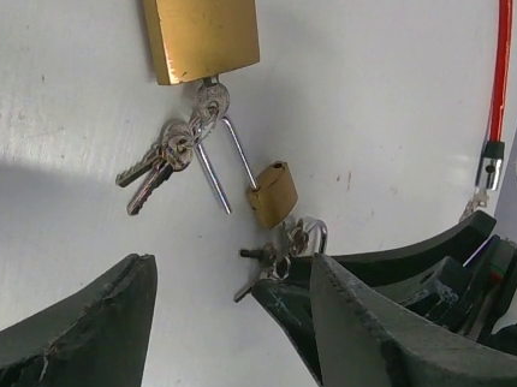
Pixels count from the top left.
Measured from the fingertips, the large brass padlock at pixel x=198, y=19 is 10.1 centimetres away.
